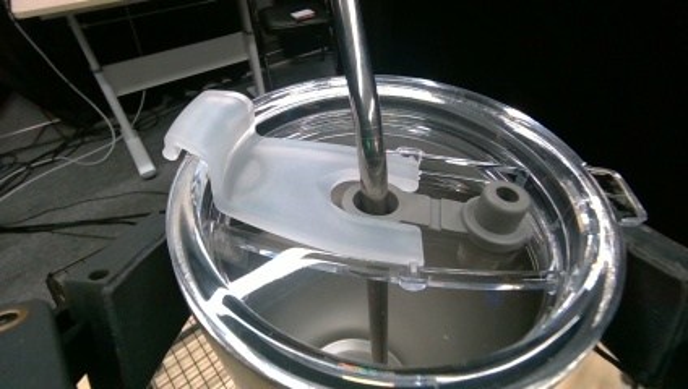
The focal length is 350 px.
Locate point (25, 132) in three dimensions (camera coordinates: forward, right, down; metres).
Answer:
(1.843, -1.682, -0.331)

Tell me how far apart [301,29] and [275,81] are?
39.8cm

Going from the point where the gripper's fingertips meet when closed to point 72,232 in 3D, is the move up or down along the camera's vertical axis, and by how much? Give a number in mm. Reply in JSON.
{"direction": "down", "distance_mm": 144}

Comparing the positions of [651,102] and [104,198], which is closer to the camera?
[651,102]

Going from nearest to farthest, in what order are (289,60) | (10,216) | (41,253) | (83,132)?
(41,253), (10,216), (83,132), (289,60)

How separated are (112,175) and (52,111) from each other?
0.539m

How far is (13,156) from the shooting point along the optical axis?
179.0 cm

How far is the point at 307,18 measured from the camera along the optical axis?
6.751ft

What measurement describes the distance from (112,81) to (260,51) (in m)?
0.765

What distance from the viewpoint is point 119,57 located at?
172.2 centimetres

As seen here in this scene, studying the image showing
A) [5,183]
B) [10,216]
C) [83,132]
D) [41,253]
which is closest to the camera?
[41,253]

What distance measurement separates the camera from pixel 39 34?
1557 mm

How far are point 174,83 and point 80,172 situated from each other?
0.780 meters

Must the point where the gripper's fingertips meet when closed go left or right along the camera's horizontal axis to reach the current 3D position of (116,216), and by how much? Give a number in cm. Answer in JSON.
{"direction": "left", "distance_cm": 95.8}

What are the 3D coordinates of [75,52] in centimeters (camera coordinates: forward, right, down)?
(164.3, -126.4, -67.0)

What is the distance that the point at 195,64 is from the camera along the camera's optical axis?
1.889 metres

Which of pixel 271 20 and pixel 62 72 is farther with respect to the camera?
pixel 271 20

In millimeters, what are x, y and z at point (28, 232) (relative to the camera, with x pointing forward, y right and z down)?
(1398, -1264, 151)

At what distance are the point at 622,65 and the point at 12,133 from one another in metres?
2.499

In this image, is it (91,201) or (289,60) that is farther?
(289,60)

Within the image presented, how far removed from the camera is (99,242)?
4.439 feet

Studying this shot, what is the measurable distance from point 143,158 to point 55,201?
0.395 metres

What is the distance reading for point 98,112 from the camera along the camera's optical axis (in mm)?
1837

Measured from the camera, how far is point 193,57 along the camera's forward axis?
1867mm

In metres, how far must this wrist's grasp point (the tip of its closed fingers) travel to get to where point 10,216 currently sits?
1.956

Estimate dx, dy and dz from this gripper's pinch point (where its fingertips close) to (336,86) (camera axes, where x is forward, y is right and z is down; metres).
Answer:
(0.013, -0.012, -0.046)

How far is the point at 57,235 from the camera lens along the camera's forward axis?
1381mm
